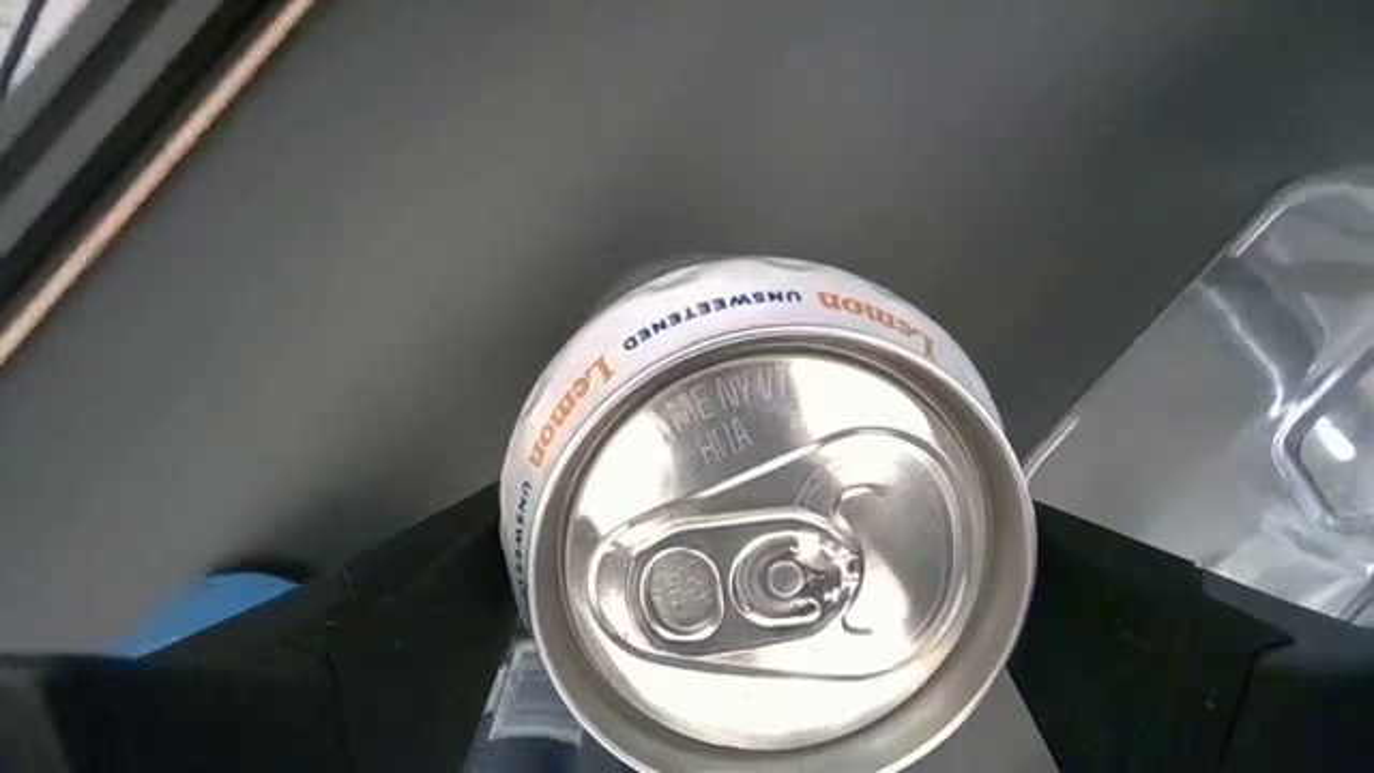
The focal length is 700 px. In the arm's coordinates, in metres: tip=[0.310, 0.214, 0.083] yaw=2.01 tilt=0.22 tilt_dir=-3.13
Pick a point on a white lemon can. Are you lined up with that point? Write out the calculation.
White lemon can: pixel (763, 561)
Where the gripper would land: (757, 515)
Offset right in the picture ≈ -0.004 m
Offset up in the picture ≈ 0.004 m
Picture right, in the arm's axes = (cos(yaw), sin(yaw)) = (cos(2.01), sin(2.01)) = (-0.425, 0.905)
Picture up, in the arm's axes = (-sin(yaw), cos(yaw)) = (-0.905, -0.425)
Move = offset right × picture right + offset up × picture up = -0.004 × (-0.425, 0.905) + 0.004 × (-0.905, -0.425) = (-0.002, -0.005) m
Target = tip + move = (0.310, 0.214) + (-0.002, -0.005) = (0.308, 0.209) m
Length of the move = √((-0.002)² + (-0.005)²) = 0.005 m
Lined up (within 0.02 m)? 0.005 < 0.02, so yes
